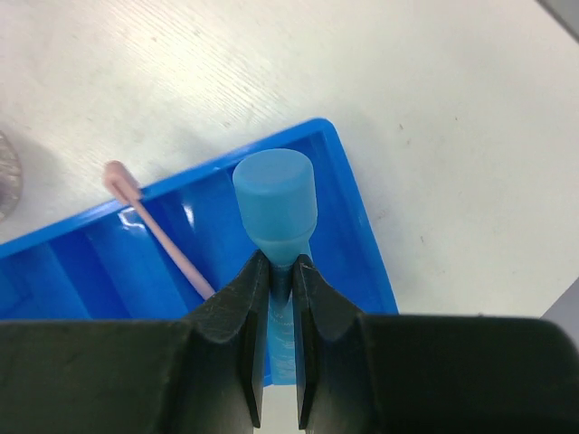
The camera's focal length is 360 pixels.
Find the depth of point column 182, row 124. (Unit: inches) Format: JSON -> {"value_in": 13.4}
Depth comparison between point column 224, row 155 and point column 439, row 145: which is farther? Format: JSON -> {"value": "point column 439, row 145"}
what depth is point column 159, row 40 at
(Unit: inches) Format: JSON -> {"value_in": 12.7}
